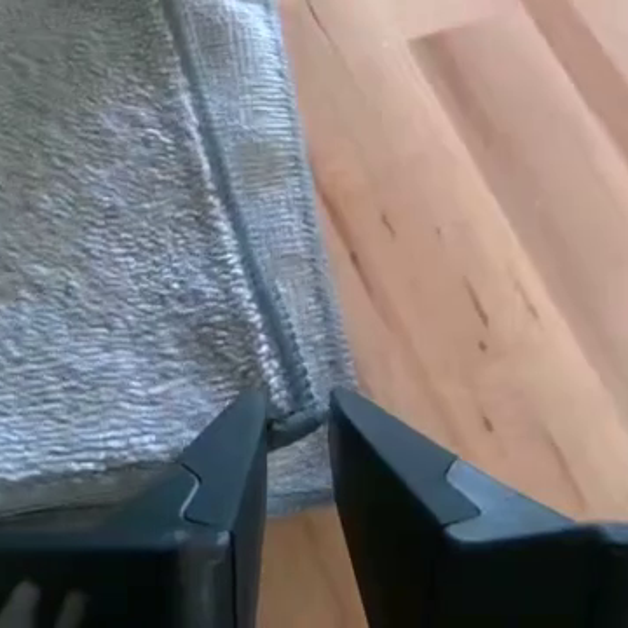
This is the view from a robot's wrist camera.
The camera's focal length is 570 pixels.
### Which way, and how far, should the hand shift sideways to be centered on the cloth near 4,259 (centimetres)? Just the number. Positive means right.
-6.7

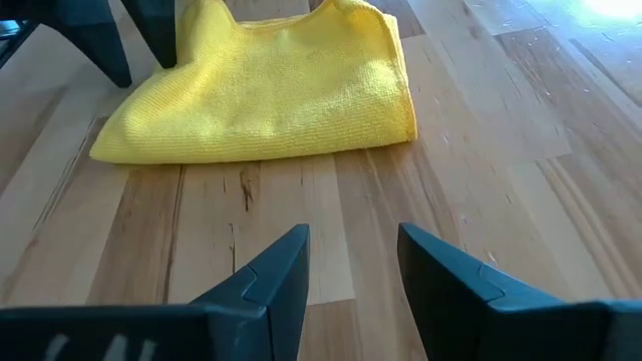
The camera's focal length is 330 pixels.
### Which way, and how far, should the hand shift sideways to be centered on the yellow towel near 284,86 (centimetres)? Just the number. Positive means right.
-3.7

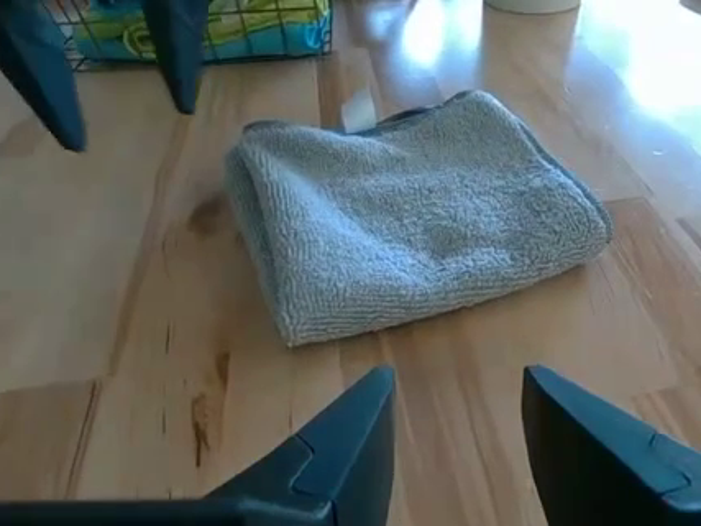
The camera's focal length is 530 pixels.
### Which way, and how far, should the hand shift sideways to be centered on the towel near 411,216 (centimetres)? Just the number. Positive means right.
-1.2

